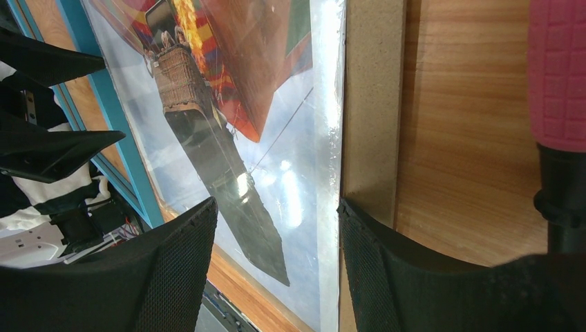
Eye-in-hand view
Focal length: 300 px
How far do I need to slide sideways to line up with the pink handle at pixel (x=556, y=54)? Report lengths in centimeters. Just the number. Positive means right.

5.7

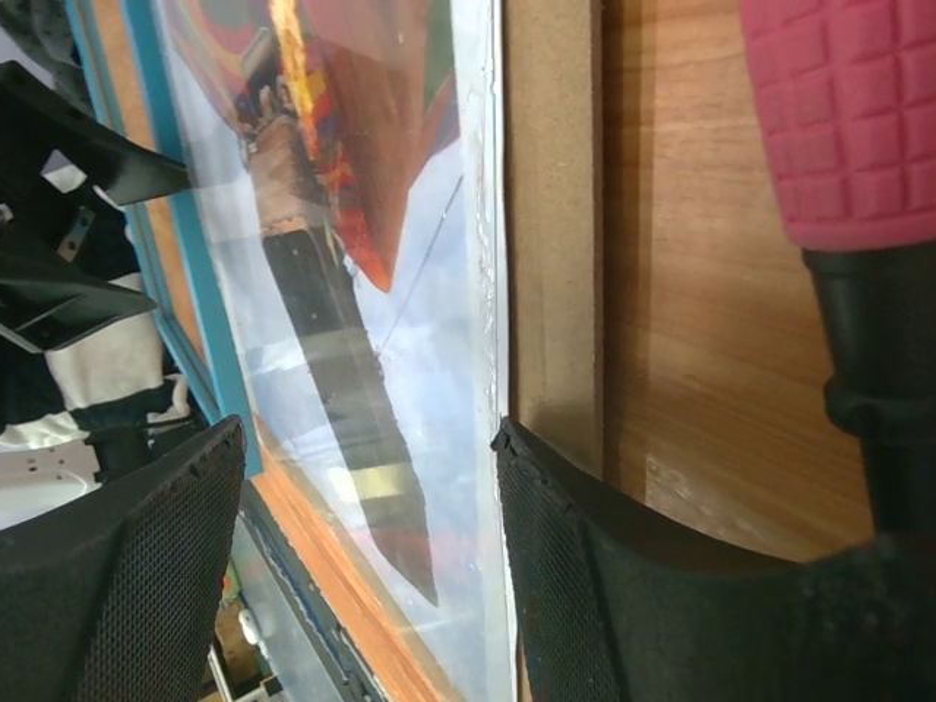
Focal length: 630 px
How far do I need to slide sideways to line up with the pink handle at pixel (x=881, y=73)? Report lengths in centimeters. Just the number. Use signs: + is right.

4.9

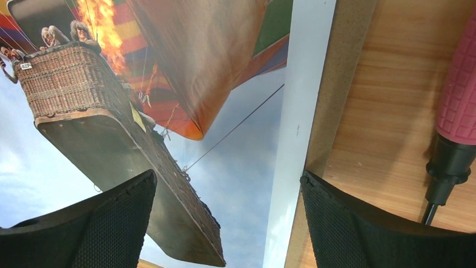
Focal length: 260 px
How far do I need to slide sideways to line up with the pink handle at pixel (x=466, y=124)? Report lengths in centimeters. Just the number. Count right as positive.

9.5

